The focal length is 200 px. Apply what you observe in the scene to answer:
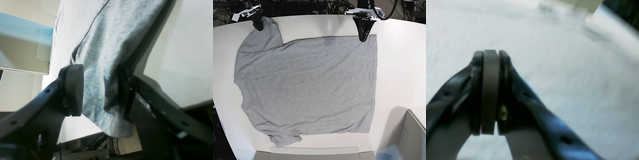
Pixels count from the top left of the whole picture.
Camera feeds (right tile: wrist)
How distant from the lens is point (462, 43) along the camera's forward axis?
0.327m

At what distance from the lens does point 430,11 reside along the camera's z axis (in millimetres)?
343

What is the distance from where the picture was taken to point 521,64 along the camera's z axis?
36.4 cm

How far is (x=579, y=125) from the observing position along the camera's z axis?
1.068 feet

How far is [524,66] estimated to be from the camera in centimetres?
36.3

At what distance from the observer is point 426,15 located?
13.10 inches

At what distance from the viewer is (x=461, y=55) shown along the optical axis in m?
0.307

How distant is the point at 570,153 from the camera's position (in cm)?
6.1
